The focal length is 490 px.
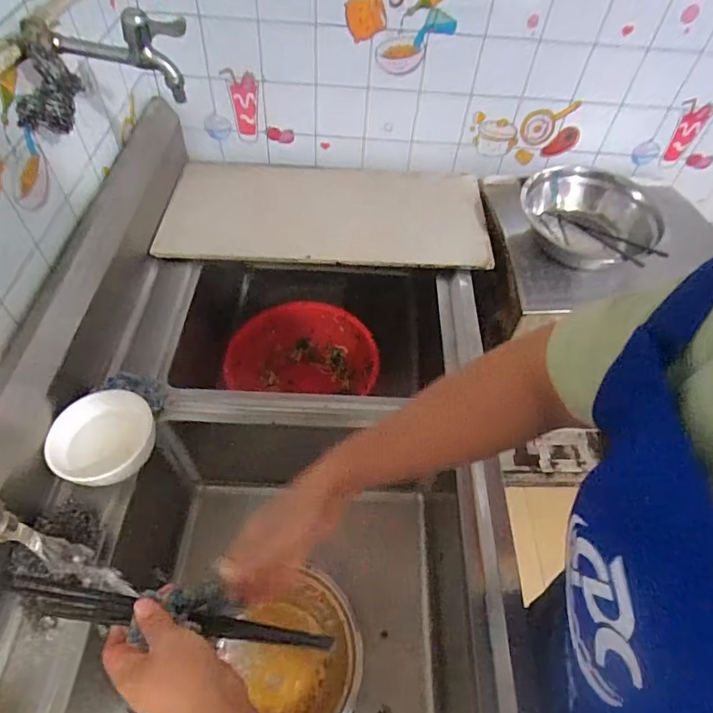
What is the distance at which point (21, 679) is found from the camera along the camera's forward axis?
19.46 inches

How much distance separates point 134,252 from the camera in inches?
33.02

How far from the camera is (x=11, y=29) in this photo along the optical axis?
558mm

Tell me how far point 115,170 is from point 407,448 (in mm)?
690

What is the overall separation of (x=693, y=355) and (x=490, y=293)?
2.380 ft

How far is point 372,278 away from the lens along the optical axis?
3.951ft

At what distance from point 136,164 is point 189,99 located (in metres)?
0.197

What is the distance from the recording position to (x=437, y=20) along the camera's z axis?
0.828 meters

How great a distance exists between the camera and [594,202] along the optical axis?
88.9cm

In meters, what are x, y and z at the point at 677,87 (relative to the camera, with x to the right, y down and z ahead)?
(0.575, -0.481, 0.891)

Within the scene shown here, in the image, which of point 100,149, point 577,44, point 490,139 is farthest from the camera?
point 490,139

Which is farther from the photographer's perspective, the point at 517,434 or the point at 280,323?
the point at 280,323

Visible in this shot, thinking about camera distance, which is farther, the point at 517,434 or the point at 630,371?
the point at 517,434

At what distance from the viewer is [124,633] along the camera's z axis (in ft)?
1.256

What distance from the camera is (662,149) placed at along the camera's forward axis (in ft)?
3.263

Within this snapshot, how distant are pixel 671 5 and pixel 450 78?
351 millimetres

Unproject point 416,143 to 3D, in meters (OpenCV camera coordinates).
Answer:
(0.123, -0.440, 1.026)

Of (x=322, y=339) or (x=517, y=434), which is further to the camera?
(x=322, y=339)

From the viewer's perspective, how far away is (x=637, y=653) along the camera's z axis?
0.778ft

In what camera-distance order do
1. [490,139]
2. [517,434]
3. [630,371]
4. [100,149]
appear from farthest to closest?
[490,139], [100,149], [517,434], [630,371]

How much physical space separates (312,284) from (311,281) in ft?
0.034

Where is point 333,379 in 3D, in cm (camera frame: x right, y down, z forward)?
(-4.8, 4.7, 99.9)

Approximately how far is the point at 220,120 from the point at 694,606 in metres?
1.050
